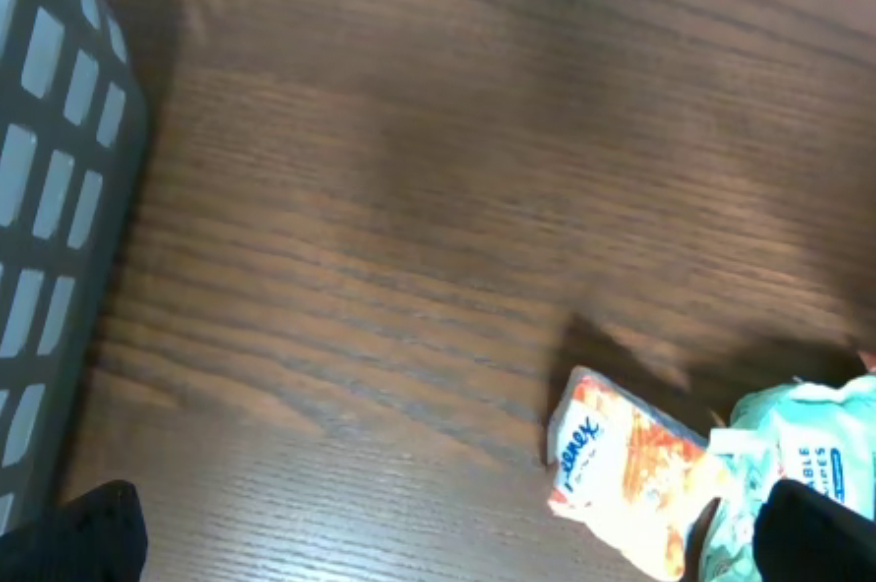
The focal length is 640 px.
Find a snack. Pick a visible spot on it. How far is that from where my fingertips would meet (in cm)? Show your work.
Where the fingertips would meet: at (442, 516), depth ≈ 9.5 cm
Snack: at (636, 482), depth ≈ 21.5 cm
Forward = object depth - fingertip depth = 21.5 - 9.5 = 12.0 cm
Right of the fingertips ≈ 6.4 cm
Down from the fingertips ≈ 3.1 cm
Total distance = sqrt(forward^2 + right^2 + down^2) = sqrt(12.0^2 + 6.4^2 + 3.1^2) = 13.9 cm
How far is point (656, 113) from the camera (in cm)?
27.2
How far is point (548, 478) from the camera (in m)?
0.255
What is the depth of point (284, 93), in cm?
26.9
